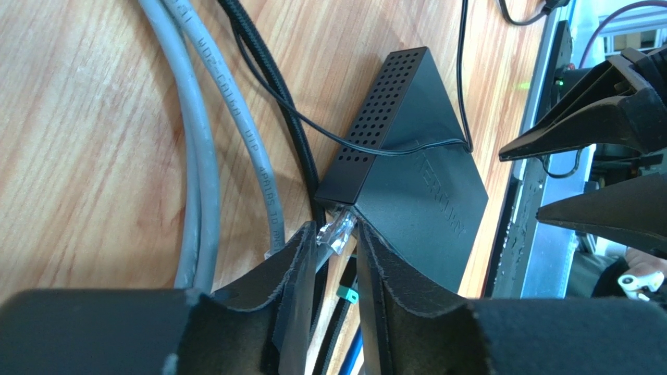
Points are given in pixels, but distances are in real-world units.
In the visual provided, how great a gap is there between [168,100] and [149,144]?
0.016 meters

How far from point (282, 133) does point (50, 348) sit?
13.0 cm

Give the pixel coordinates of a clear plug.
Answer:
(340, 226)

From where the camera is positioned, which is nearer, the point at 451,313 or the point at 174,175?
the point at 451,313

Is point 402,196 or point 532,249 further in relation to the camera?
point 532,249

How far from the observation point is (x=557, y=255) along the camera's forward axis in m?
0.676

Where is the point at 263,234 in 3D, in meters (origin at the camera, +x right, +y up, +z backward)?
(-0.033, -0.020, -0.152)

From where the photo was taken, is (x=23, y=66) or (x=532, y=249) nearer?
(x=23, y=66)

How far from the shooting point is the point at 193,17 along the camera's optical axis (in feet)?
0.357

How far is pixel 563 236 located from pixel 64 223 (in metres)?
0.807

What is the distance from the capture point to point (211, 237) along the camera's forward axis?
12.2 cm

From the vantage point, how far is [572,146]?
17.6cm

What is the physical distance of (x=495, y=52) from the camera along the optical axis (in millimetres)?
323

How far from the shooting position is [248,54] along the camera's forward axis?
5.32 inches

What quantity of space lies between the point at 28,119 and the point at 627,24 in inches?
30.55

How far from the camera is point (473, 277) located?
355 millimetres

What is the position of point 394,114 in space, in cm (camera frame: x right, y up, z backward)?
(2.8, 3.8, -16.9)

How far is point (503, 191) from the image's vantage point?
39.3 cm
